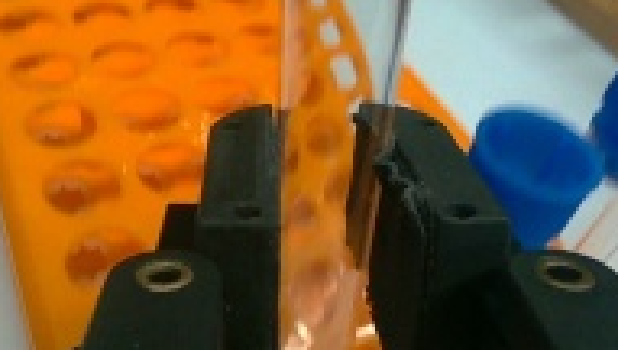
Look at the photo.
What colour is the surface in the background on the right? It's a pale, whitish surface.
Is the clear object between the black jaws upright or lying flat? It looks upright, running up between the jaws and out of the top of the picture.
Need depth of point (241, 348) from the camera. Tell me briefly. Point (241, 348) is at a depth of 8.1 centimetres.
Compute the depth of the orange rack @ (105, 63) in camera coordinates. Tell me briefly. Seen from the camera, the orange rack @ (105, 63) lies at a depth of 19.7 centimetres.
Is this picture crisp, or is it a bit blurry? It's rather blurry, with little fine detail.
